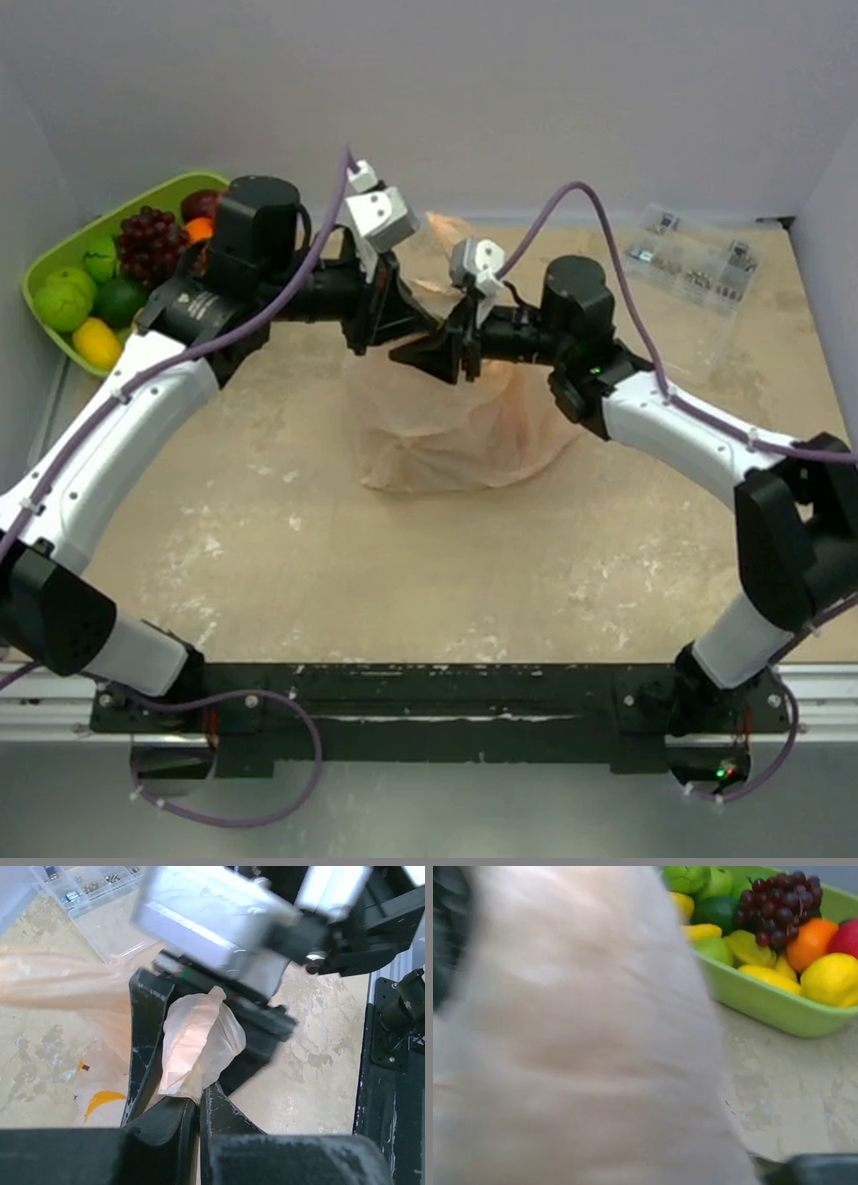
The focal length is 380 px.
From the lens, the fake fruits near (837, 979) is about 42.8 centimetres away.
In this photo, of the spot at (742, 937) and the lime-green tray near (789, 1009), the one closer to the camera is the lime-green tray near (789, 1009).
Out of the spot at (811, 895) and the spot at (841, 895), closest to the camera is the spot at (811, 895).
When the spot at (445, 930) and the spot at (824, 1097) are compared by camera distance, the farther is the spot at (824, 1097).
